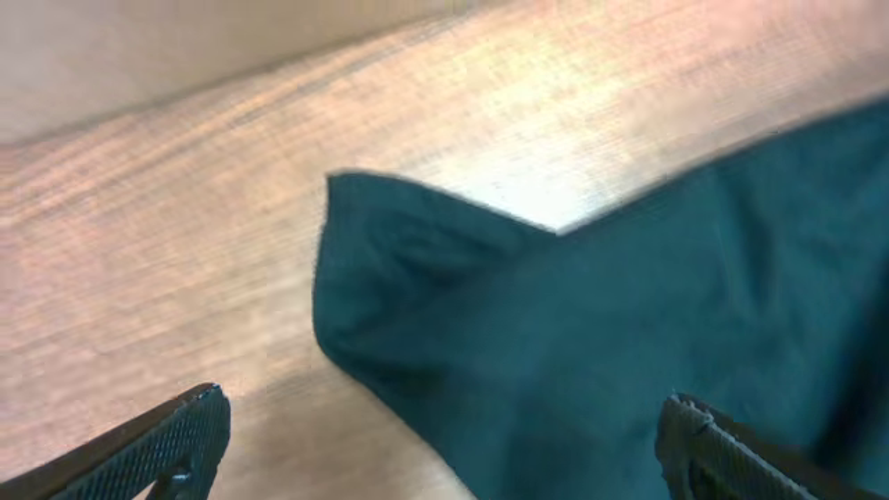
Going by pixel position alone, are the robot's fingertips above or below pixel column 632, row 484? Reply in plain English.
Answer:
In the image, the robot's fingertips are above pixel column 632, row 484.
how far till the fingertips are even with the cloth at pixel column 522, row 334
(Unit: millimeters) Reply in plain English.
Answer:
The along-axis distance from the fingertips to the cloth at pixel column 522, row 334 works out to 101 mm.
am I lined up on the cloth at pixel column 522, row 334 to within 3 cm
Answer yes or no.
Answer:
no
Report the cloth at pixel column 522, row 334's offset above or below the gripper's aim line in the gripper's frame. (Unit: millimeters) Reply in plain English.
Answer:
The gripper's vertical error to the cloth at pixel column 522, row 334, expressed in its own frame, is 55 mm down.
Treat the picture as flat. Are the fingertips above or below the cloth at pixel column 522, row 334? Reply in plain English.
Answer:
The fingertips appear below the cloth at pixel column 522, row 334 in the picture.
